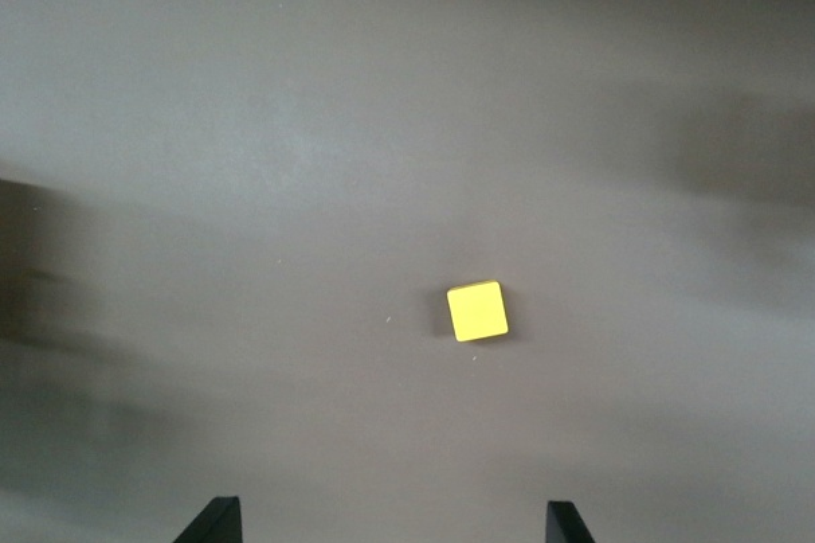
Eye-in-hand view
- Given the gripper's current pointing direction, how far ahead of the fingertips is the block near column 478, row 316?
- About 335 millimetres.
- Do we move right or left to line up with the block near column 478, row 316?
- Should be right.
